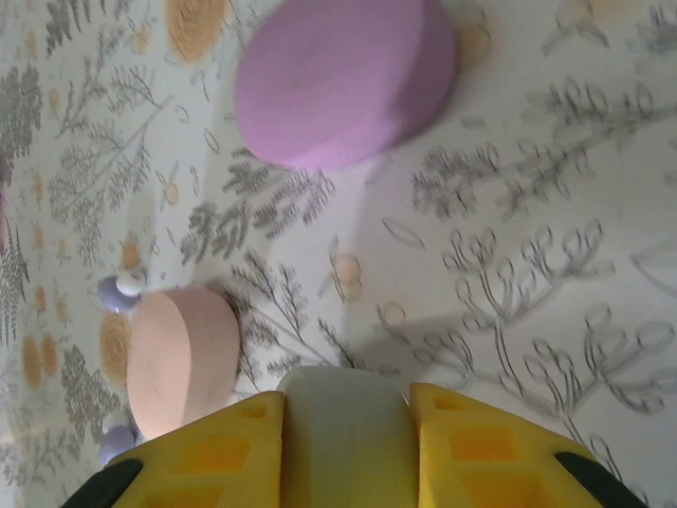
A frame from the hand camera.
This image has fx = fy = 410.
Question: Roughly how far is the spot at pixel (568, 464) from the spot at pixel (635, 399) in the actual scene?
Answer: 3.3 cm

Question: Is the camera closer to the spot at pixel (449, 457) than to the spot at pixel (321, 20)? True or false?
Answer: True

Question: In this picture, how far from the camera is the spot at pixel (195, 463)?
Answer: 7.1 cm

Question: depth of the spot at pixel (619, 155)
Answer: 8.2 cm

Question: From the camera, how far is the spot at pixel (635, 399)?
Answer: 8.2 cm

